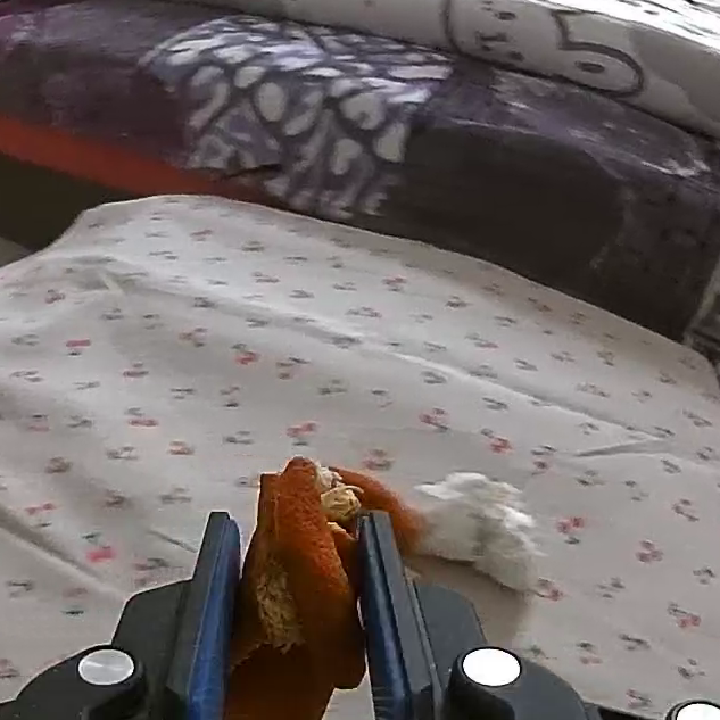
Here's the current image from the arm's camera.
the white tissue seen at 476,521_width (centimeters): 4.1
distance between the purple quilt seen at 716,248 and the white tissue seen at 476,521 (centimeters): 32.6
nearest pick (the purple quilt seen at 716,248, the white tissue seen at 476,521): white tissue
